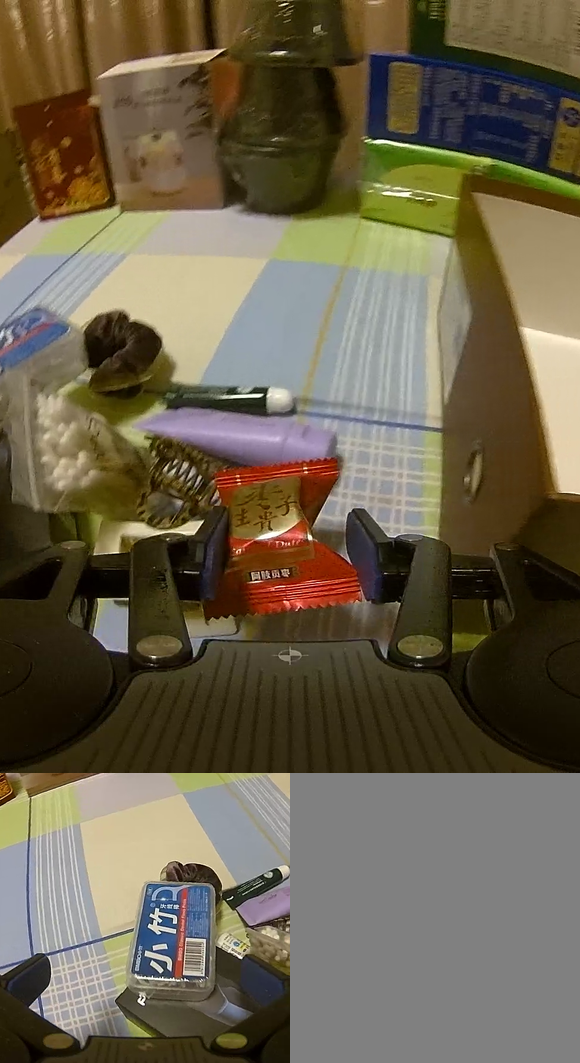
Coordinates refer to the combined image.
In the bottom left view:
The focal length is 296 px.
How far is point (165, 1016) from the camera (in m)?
0.19
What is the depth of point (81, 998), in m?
0.24
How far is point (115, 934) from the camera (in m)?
0.28
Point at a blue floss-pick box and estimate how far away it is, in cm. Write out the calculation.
Location: (175, 938)
Opposite edges: (132, 939), (214, 942)
Size in the image = sqrt((214 - 132)**2 + (942 - 939)**2) = 82 px
True size ~ 5.4 cm
Depth = focal length * true size / size in the image = 296 * 5.4 / 82 = 19.5 cm
